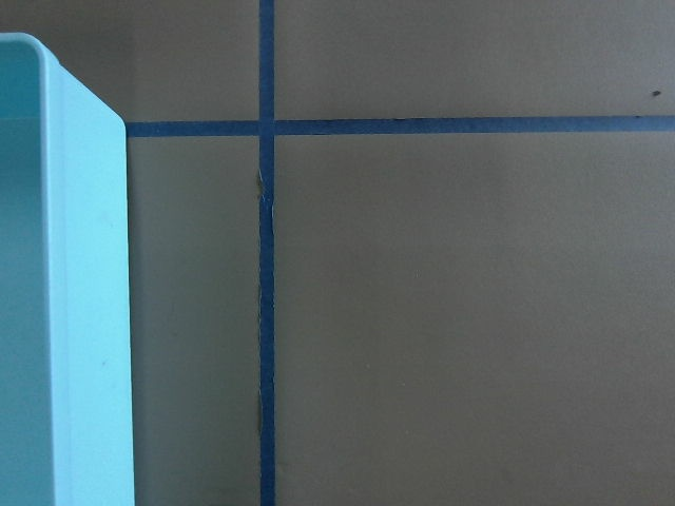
| depth reading for pixel (61, 289) | 9 inches |
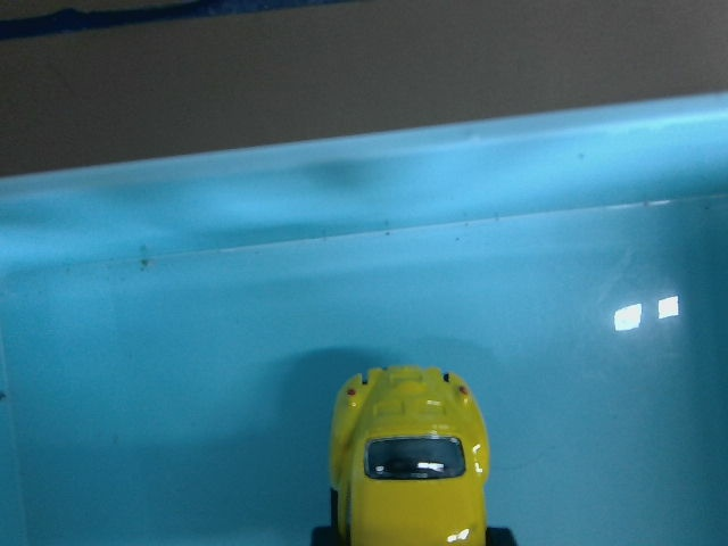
| depth reading for pixel (617, 272) | 8 inches |
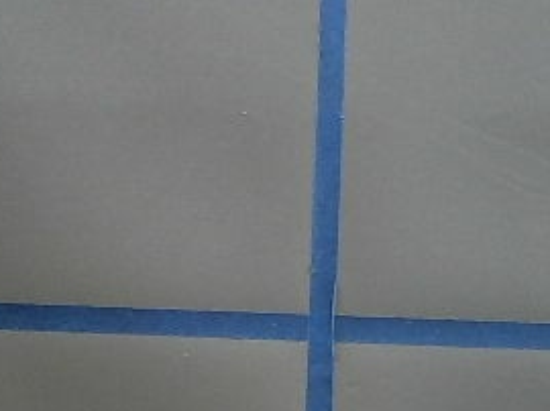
| depth reading for pixel (17, 265) | 13 inches |
